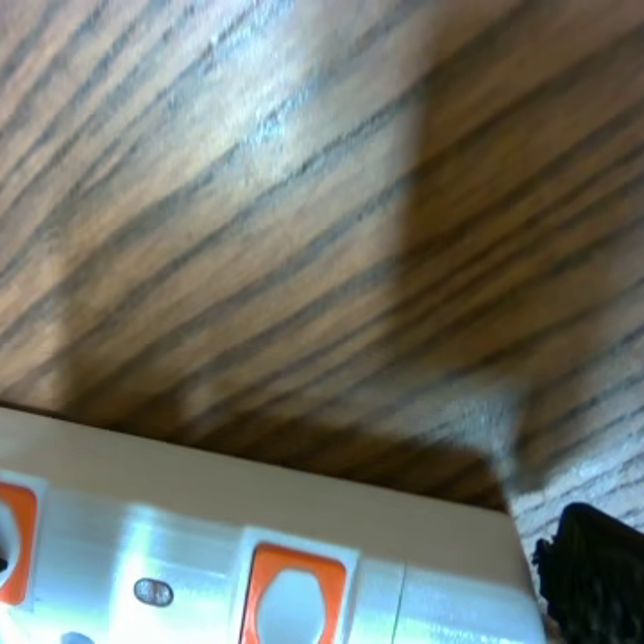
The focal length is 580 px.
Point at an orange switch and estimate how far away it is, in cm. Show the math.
Pixel: (294, 598)
Endpoints: (247, 592), (341, 606)
Span in pixels = √((341 − 247)² + (606 − 592)²) = 95 px
Actual span ≈ 1.5 cm
Depth = focal length × actual span / span in pixels = 580 × 1.5 / 95 = 9.2 cm
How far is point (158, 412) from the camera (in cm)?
11.3
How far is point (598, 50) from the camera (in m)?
0.077
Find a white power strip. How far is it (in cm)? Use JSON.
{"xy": [176, 544], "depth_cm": 9.4}
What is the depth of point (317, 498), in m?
0.103
